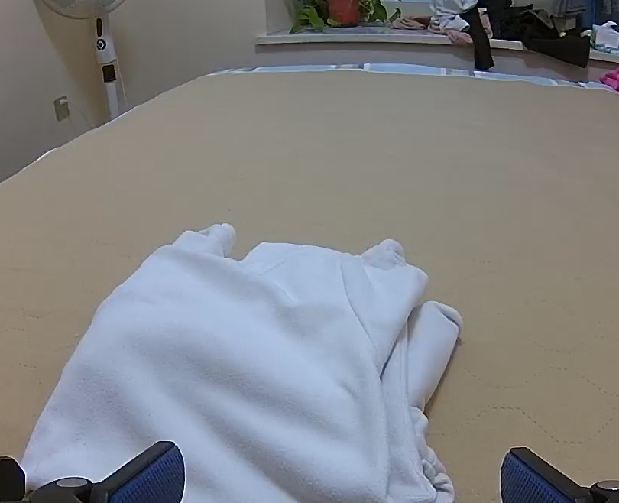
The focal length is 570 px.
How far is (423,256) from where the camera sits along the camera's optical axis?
61.0 cm

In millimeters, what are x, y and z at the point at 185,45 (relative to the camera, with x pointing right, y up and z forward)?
(-514, 850, 2235)

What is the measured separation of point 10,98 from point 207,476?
200.1 centimetres

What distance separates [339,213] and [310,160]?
10.16 inches

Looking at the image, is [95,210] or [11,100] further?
[11,100]

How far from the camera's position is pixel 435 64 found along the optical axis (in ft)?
6.970

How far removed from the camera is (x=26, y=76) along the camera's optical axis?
1.916 meters

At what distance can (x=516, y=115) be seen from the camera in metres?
1.258

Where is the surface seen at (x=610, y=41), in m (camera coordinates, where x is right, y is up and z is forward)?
(1.159, 0.868, 1.963)

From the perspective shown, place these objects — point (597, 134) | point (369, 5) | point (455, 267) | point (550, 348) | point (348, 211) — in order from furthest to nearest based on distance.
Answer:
point (369, 5) > point (597, 134) > point (348, 211) > point (455, 267) > point (550, 348)

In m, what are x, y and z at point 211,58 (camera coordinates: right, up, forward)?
(-0.406, 0.793, 2.255)

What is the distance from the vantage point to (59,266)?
2.157 feet

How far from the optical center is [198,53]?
7.370 ft

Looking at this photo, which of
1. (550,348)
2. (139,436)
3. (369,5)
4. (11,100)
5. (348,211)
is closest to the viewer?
(139,436)

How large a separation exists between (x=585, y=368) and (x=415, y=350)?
140mm

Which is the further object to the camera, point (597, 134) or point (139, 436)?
point (597, 134)

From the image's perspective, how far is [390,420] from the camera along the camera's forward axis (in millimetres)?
325

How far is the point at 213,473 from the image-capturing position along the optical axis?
298 mm

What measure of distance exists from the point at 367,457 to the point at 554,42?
6.944ft

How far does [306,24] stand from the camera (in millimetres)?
2445

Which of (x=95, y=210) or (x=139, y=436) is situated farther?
(x=95, y=210)

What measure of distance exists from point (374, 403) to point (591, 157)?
2.726 ft

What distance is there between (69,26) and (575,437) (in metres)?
2.332
